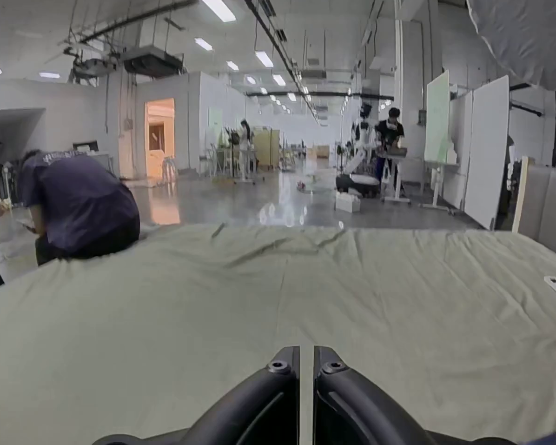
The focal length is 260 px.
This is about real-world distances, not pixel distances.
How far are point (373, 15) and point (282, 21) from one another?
8.054ft

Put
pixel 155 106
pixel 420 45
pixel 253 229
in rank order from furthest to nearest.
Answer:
pixel 155 106
pixel 420 45
pixel 253 229

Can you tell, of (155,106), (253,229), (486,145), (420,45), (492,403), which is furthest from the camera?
(155,106)

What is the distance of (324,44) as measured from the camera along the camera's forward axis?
6.419m

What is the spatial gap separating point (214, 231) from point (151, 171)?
699.4cm

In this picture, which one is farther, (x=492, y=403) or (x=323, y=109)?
(x=323, y=109)

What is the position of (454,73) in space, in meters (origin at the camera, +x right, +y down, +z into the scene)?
(4.157, -3.720, 4.790)

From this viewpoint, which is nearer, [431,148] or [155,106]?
[431,148]

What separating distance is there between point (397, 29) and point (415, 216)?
16.061ft

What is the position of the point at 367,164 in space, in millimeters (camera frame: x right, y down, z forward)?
(1534, -1028, 4370)

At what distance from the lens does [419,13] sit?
432.5cm

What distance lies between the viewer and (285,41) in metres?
6.500

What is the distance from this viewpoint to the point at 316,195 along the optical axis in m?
4.402

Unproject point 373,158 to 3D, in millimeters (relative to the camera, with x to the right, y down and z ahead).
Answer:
(1679, -1166, 4444)

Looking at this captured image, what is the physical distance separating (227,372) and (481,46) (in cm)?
821.4

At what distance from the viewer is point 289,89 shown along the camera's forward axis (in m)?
7.063

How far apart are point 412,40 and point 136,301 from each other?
679.7 cm

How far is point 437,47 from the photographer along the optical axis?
14.846 feet

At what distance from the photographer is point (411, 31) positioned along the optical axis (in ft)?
14.814

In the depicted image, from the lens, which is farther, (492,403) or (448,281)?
(448,281)

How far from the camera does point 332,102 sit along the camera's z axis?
670.6 centimetres

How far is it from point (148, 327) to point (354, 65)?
8.121m

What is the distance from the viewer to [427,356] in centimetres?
35.4
